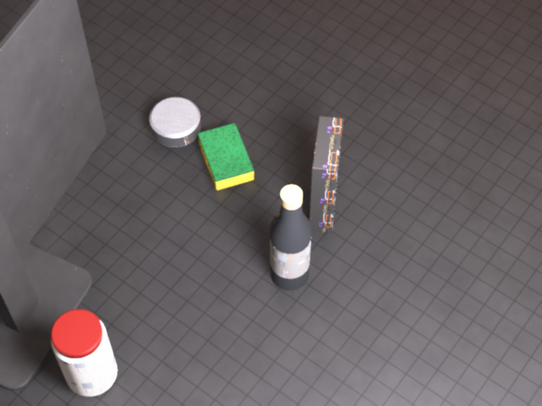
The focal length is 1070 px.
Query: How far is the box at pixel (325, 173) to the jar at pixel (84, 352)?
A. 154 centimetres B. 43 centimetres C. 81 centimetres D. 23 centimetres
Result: B.
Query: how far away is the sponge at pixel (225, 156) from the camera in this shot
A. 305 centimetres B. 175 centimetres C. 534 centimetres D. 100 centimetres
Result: B.
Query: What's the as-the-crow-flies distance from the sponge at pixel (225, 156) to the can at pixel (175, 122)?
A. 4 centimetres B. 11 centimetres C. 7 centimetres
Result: B.
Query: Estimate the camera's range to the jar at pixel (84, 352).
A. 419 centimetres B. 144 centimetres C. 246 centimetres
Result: B.
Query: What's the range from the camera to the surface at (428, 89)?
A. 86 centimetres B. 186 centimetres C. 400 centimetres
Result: B.
